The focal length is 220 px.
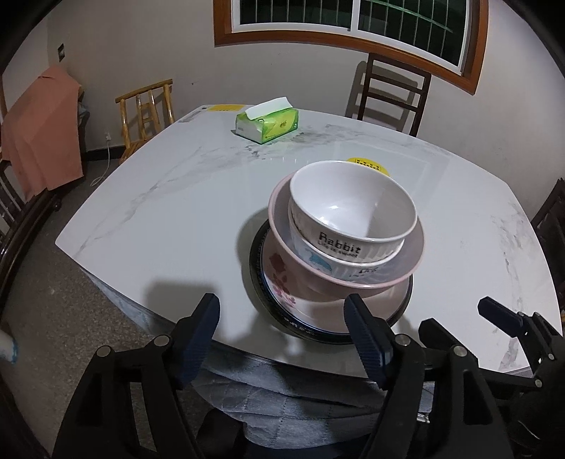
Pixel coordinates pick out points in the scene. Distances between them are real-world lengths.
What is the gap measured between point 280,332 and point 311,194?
14.6 cm

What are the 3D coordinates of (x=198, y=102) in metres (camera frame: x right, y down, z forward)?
(-0.538, -0.893, 1.136)

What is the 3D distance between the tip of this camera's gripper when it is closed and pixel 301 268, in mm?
33

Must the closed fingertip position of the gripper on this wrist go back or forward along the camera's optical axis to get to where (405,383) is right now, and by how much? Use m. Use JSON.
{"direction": "back", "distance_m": 0.080}

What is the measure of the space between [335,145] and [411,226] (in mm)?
386

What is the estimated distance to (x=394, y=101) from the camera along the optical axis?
0.832 metres

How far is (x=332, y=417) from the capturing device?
18.3cm

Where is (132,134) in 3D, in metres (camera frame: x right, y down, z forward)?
(-1.231, -0.877, 1.335)

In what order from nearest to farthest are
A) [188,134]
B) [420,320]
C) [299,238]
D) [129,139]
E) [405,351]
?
1. [405,351]
2. [299,238]
3. [420,320]
4. [188,134]
5. [129,139]

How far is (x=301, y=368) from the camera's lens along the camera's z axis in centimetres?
19.6

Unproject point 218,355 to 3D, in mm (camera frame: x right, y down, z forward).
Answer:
(-79, 143, 235)

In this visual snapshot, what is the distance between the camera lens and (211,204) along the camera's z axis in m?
0.335

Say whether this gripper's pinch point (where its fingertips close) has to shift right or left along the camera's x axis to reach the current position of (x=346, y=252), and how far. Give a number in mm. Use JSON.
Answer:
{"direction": "right", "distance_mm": 47}

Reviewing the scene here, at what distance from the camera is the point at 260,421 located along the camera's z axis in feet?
0.625

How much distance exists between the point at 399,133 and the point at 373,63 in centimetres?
60.6

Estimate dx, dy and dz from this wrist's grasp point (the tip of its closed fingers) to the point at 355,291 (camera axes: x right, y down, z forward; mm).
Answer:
(54, 2, 18)

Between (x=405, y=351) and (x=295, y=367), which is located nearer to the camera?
(x=405, y=351)

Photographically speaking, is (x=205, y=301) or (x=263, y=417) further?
(x=263, y=417)

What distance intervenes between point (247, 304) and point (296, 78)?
120.4 centimetres

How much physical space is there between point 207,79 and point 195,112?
66.8cm

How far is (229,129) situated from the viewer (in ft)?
1.705

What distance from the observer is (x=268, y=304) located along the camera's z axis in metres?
0.200

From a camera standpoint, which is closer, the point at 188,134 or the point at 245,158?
the point at 245,158

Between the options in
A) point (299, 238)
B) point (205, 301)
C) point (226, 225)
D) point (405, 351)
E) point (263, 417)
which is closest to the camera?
point (405, 351)

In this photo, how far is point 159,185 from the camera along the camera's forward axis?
1.216 feet

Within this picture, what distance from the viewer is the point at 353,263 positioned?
15.6 centimetres

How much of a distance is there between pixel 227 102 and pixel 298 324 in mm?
1360
